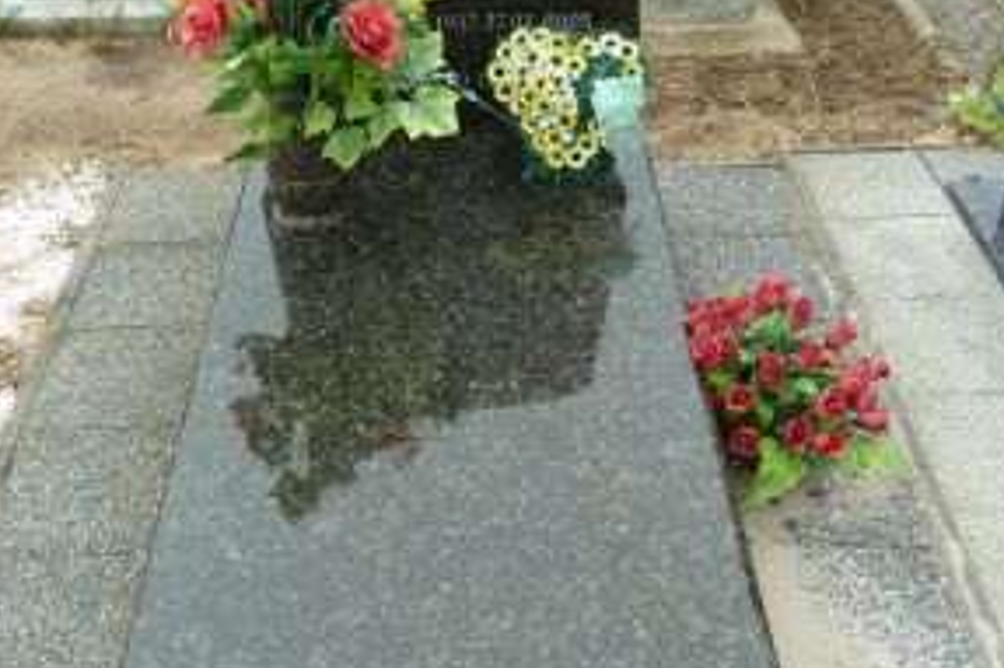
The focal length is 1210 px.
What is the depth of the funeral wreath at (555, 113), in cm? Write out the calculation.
Opposite edges: (489, 96), (645, 96)
Actual span ≈ 29.4 cm
Span in the image = 645 - 489 = 156 px
Depth = focal length * actual span / span in the image = 1210 * 29.4 / 156 = 228.0 cm
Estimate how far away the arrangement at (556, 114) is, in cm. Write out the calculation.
Opposite edges: (487, 89), (645, 89)
Actual span ≈ 29.8 cm
Span in the image = 645 - 487 = 158 px
Depth = focal length * actual span / span in the image = 1210 * 29.8 / 158 = 228.2 cm
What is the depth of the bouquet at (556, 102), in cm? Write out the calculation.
Opposite edges: (485, 82), (645, 82)
Actual span ≈ 30.0 cm
Span in the image = 645 - 485 = 160 px
Depth = focal length * actual span / span in the image = 1210 * 30.0 / 160 = 226.9 cm
